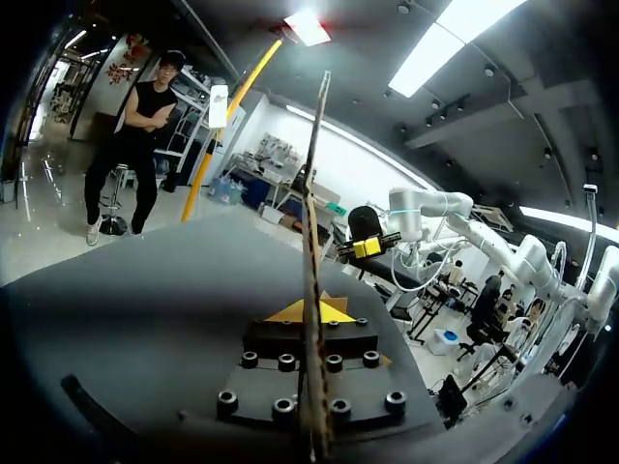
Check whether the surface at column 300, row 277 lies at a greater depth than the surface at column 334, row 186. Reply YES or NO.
NO
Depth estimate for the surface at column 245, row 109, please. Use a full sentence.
Along the camera's viewing axis, the surface at column 245, row 109 is 404 centimeters out.
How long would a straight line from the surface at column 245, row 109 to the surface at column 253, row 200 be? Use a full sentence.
The actual distance between the surface at column 245, row 109 and the surface at column 253, row 200 is close to 221 centimeters.
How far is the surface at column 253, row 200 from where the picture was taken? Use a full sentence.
The surface at column 253, row 200 sits 440 centimeters from the camera.
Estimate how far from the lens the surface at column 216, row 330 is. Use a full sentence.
The scene depth at the surface at column 216, row 330 is 24 centimeters.
